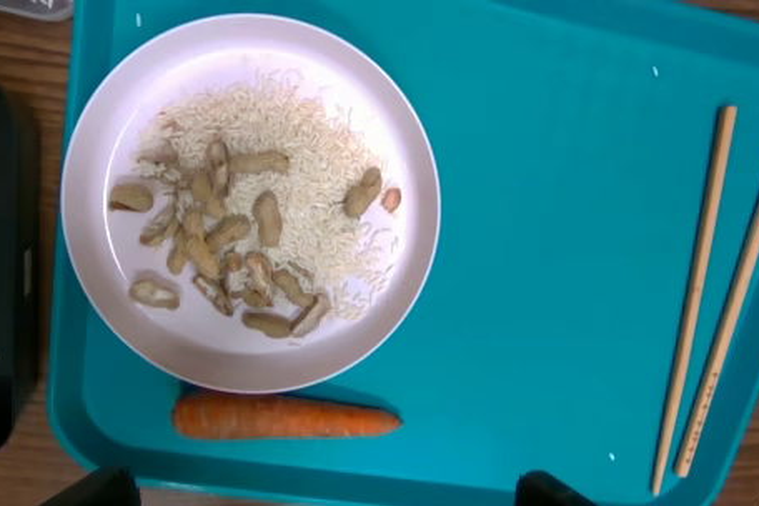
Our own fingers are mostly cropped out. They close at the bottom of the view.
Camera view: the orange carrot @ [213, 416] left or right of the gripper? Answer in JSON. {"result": "left"}
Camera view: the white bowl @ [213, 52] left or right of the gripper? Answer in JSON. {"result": "left"}
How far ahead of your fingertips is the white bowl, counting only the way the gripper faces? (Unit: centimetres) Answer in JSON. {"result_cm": 21.3}
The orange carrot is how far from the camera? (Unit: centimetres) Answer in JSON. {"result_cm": 28.7}
